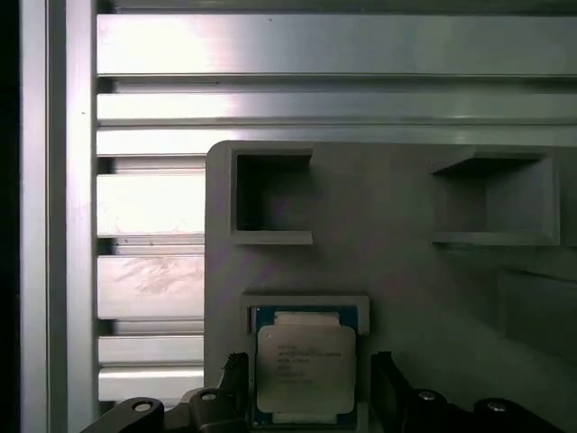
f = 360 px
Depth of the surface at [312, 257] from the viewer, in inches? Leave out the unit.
6.7
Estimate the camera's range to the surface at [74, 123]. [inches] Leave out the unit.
6.9
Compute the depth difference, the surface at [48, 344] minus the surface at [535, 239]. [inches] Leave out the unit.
1.5
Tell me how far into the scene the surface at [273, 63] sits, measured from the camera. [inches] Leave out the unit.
7.0
